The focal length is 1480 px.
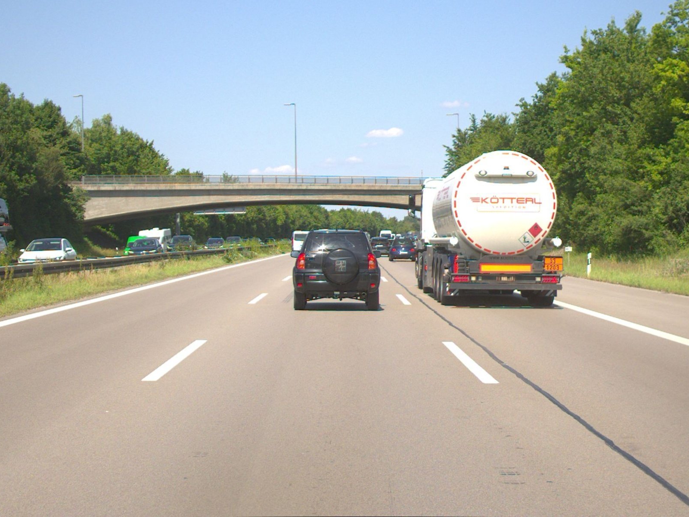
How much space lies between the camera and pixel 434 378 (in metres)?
15.8

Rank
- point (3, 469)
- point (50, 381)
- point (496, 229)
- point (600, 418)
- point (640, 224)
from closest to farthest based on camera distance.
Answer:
point (3, 469) < point (600, 418) < point (50, 381) < point (496, 229) < point (640, 224)

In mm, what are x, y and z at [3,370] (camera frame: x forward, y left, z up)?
(16269, 3752, -1226)

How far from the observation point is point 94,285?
3782 cm

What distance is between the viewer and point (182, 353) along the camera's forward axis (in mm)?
18637

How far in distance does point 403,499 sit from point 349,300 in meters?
20.3

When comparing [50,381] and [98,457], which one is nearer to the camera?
[98,457]

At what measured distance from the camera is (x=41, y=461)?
985cm

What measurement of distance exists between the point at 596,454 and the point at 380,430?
6.19ft

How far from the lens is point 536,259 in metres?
31.4

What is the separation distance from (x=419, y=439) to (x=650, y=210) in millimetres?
59193

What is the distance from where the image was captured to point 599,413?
1293cm

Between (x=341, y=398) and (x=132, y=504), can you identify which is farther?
(x=341, y=398)

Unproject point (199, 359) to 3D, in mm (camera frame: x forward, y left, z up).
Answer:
(17892, 1757, -1218)

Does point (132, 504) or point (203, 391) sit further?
point (203, 391)

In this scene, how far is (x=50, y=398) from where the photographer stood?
13662 millimetres

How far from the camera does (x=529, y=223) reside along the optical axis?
30688 mm

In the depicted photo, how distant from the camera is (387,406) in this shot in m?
13.2

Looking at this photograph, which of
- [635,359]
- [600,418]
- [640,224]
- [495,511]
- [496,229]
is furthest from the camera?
[640,224]

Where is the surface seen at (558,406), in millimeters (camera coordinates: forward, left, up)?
(13375, -1941, -1336)

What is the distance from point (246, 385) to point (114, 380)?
1.41 metres

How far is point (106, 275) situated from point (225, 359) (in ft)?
83.2

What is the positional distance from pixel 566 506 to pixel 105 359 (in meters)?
10.2
